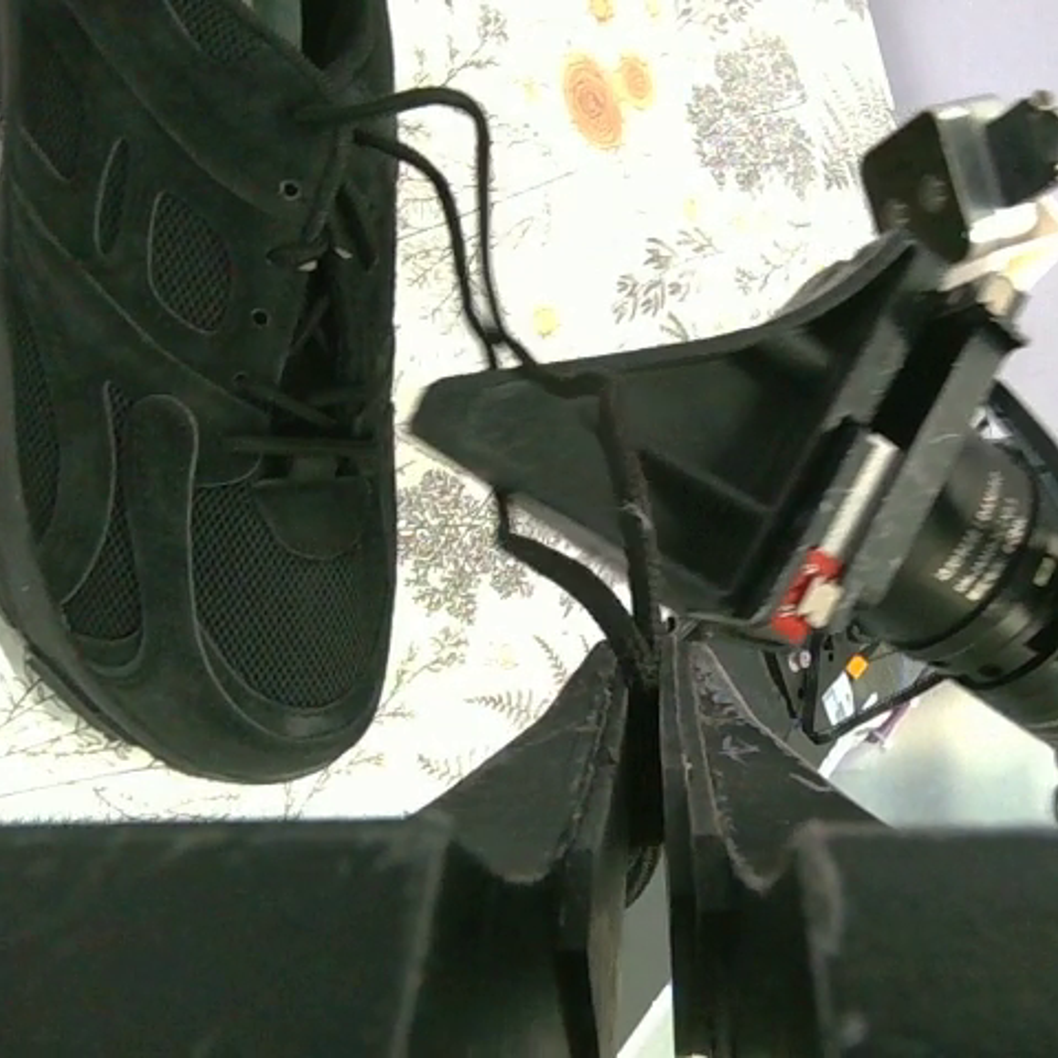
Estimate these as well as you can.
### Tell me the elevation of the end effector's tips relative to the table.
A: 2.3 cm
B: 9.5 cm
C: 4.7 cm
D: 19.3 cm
D

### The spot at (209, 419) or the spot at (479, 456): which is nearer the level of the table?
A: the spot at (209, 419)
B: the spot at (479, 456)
A

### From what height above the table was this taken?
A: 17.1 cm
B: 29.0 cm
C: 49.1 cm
B

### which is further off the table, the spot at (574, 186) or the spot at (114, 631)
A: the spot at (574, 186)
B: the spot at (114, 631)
B

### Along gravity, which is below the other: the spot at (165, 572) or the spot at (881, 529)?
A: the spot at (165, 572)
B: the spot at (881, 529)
A

